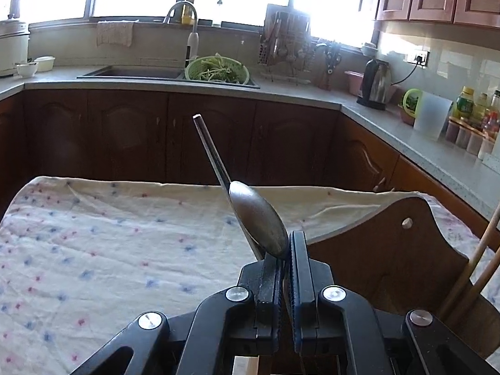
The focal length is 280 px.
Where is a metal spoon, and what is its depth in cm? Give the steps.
Location: (259, 217)
Edge pixels: (246, 229), (273, 208)
Size in the image = sqrt((273 - 246)^2 + (229 - 208)^2) = 34 px
Real size: about 1.3 cm
Distance = focal length * real size / size in the image = 280 * 1.3 / 34 = 10.7 cm
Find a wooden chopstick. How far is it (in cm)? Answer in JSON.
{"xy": [475, 258], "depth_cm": 15.2}
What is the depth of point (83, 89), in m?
0.894
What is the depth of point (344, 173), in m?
1.122
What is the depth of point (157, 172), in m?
1.125
